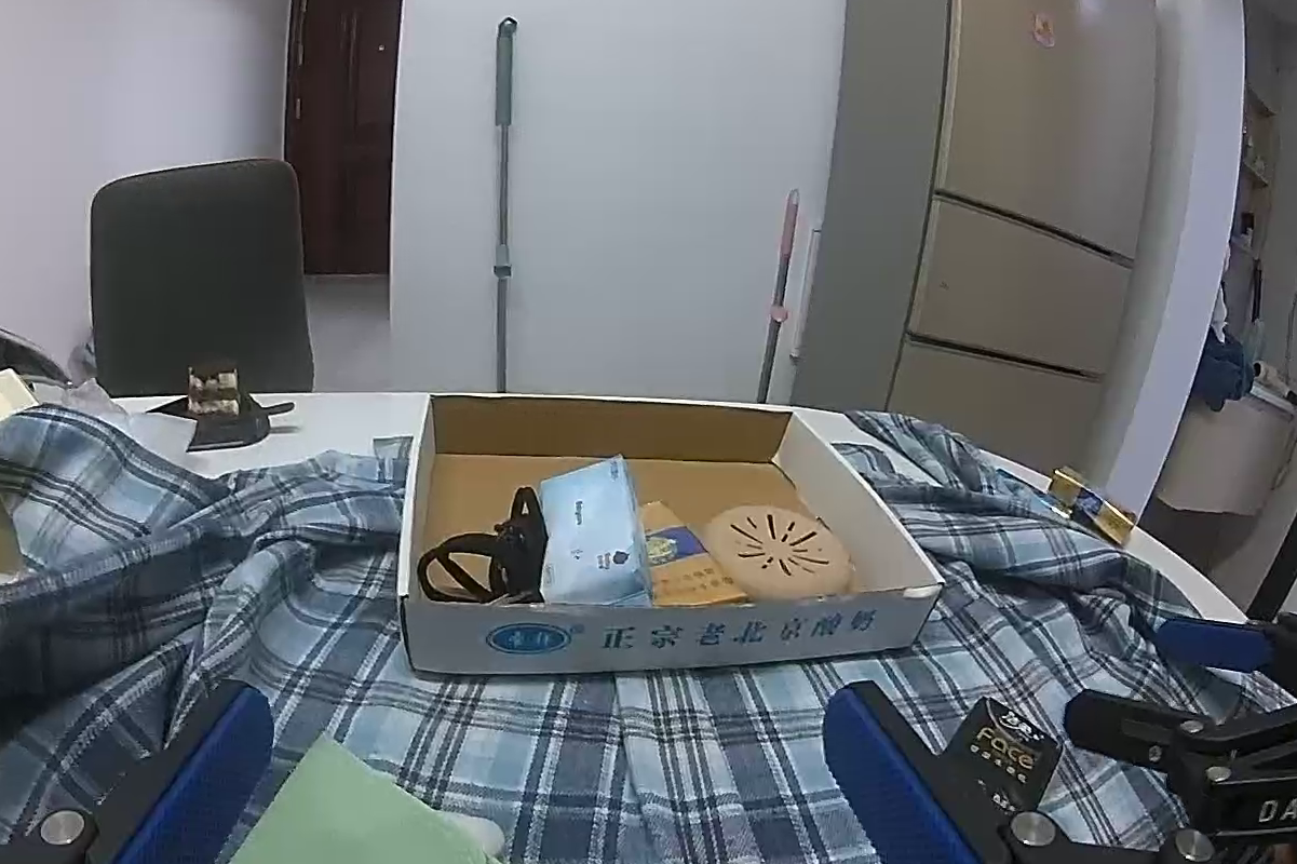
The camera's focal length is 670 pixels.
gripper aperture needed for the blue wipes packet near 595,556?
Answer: 3.9 centimeters.
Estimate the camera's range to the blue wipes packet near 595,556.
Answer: 26.3 centimeters.
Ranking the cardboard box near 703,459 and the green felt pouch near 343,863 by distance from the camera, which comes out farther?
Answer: The cardboard box.
